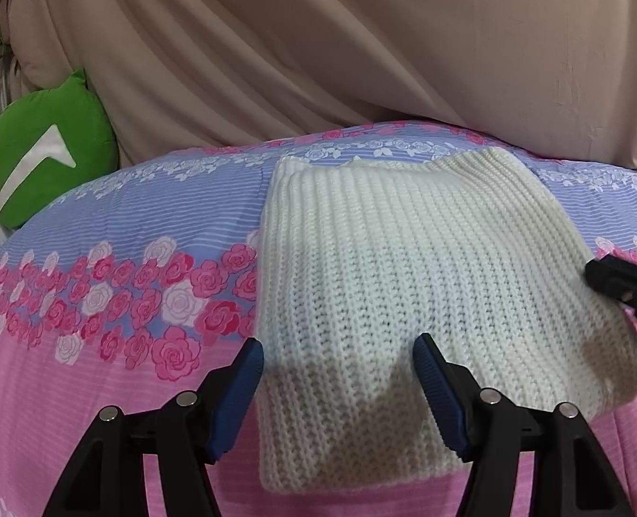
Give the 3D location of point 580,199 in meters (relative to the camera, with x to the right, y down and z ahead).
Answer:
(0.351, -0.084, 0.267)

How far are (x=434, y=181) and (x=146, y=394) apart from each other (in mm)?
240

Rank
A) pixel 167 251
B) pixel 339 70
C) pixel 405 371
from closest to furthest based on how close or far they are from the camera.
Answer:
1. pixel 405 371
2. pixel 167 251
3. pixel 339 70

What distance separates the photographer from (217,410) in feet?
0.23

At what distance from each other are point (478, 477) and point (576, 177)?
463 millimetres

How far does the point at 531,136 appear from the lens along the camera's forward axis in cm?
34.8

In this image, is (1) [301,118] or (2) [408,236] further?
(1) [301,118]

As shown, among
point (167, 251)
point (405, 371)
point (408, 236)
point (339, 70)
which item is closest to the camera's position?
point (405, 371)

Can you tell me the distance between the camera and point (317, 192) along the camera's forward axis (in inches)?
7.39

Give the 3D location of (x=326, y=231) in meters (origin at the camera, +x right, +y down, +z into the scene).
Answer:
(0.005, -0.015, 0.162)

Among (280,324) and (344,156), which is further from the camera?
(344,156)

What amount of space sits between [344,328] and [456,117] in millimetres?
392

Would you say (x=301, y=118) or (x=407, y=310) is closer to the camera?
(x=407, y=310)

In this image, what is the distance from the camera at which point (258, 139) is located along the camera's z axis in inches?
17.54

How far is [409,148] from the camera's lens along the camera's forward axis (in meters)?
0.30

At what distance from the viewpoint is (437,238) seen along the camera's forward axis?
153mm

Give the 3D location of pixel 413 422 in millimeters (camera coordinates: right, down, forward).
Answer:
(39, 69, 102)

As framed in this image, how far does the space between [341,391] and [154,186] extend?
12.29 inches

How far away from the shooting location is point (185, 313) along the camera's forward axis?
0.18 m

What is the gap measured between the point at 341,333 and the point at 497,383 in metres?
0.08

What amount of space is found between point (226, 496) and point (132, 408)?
3.03 inches

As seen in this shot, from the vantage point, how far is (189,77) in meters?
0.34

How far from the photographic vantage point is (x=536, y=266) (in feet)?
0.44
